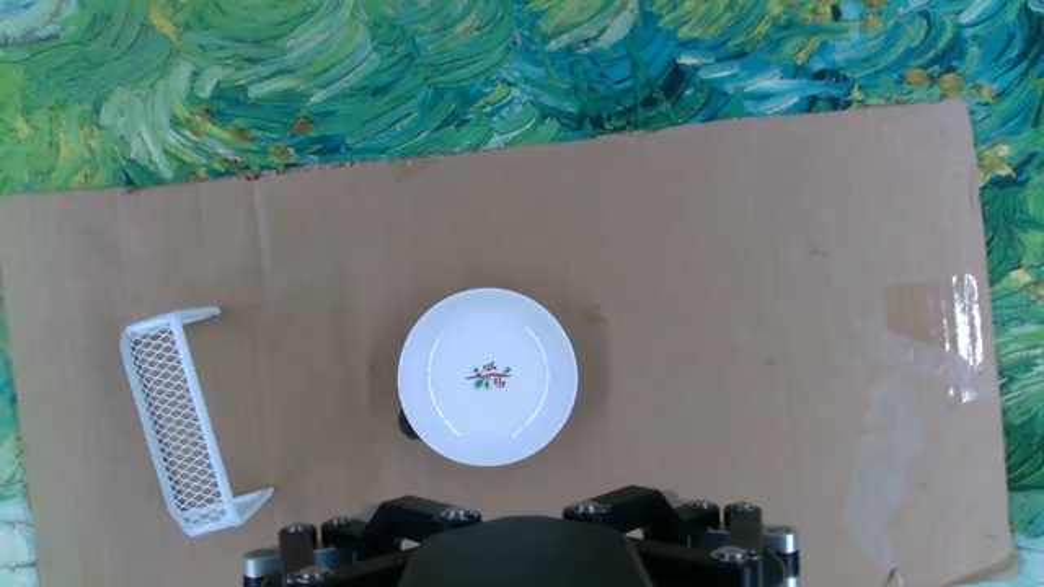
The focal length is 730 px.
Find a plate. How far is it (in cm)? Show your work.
Pixel: (486, 361)
Edges: (398, 377), (576, 377)
Span in the image = 576 - 398 = 178 px
Physical span ≈ 10.3 cm
Distance = focal length · physical span / span in the image = 730 · 10.3 / 178 = 42.2 cm
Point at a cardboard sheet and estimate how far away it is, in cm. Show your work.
Pixel: (747, 255)
Edges: (25, 431), (991, 338)
Span in the image = √((991 - 25)² + (431 - 338)²) = 970 px
Physical span ≈ 58.1 cm
Distance = focal length · physical span / span in the image = 730 · 58.1 / 970 = 43.7 cm
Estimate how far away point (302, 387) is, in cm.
44.0
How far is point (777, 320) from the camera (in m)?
0.444
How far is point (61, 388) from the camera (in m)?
0.438
